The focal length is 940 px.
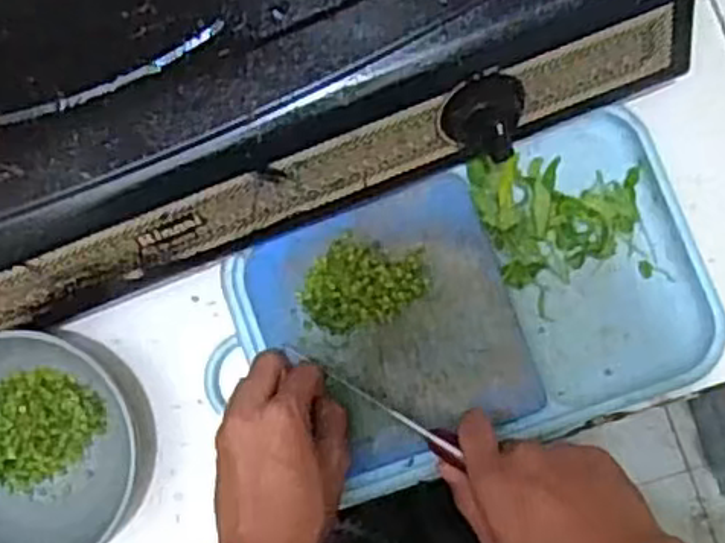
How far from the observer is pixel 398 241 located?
25.11 inches

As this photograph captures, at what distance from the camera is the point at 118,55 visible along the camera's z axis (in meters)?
0.564

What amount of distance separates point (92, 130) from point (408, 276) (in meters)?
0.223

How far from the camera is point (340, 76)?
559mm

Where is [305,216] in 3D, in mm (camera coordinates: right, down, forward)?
(-39, -37, 644)

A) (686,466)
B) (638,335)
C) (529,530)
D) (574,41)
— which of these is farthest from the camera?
(686,466)

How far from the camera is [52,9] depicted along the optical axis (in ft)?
1.867

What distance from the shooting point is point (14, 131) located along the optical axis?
0.563m

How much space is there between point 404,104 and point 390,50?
0.032m

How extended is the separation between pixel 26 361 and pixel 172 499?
0.141m

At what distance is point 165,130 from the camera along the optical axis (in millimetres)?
557

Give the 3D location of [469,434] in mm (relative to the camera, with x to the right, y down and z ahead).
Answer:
(65, 100, 576)

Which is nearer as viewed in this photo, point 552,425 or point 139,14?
point 139,14

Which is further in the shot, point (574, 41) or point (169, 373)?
point (169, 373)

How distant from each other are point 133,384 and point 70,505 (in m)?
0.095

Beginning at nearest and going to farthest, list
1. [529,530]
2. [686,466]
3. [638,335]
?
[529,530]
[638,335]
[686,466]

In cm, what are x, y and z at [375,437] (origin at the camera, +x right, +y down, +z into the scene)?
(0.8, 11.0, 61.9)

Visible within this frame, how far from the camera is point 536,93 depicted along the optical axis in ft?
1.953

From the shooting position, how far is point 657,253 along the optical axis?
0.642m

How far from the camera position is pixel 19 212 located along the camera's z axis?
1.861ft

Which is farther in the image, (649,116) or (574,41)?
(649,116)

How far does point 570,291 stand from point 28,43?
0.386 m

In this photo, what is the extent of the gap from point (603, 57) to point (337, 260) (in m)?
0.210
